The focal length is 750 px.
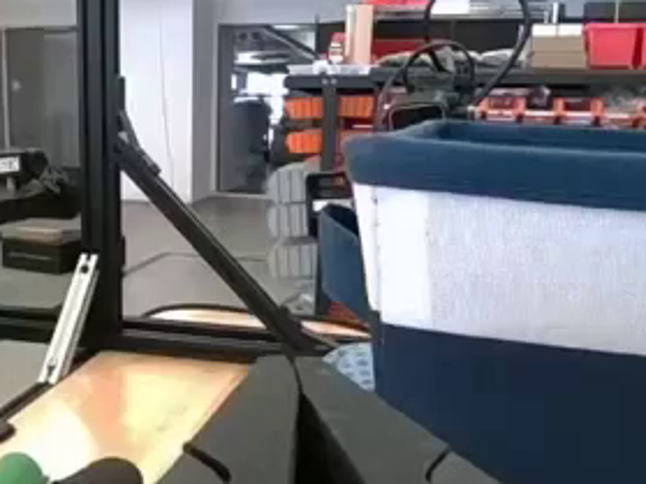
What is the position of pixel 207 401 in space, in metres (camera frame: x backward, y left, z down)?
(-0.666, 0.106, 0.144)

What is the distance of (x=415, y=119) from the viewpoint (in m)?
0.614

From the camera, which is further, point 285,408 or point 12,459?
point 12,459

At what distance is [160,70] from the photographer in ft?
16.597

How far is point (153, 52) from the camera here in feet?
16.538

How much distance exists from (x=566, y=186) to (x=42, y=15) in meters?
5.449

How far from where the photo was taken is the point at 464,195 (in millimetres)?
146

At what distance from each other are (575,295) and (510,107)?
6.761 ft

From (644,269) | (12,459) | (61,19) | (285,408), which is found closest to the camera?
(285,408)

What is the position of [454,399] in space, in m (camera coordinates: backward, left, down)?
(-0.155, -0.026, 0.032)

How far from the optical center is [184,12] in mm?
5025

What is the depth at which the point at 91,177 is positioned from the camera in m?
0.759

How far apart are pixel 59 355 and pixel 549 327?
0.642 meters

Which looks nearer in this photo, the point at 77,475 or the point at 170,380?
the point at 77,475

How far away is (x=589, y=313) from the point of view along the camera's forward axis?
0.479ft

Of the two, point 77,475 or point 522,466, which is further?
point 77,475

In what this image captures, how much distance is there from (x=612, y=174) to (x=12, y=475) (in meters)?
0.433

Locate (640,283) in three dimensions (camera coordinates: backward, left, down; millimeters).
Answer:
(-142, -55, 8)

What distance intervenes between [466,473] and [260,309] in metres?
0.711

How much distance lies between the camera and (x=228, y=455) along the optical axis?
0.072 m

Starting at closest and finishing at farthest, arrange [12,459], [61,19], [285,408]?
[285,408], [12,459], [61,19]

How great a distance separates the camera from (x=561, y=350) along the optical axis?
149 mm

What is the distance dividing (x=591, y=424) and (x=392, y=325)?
42mm
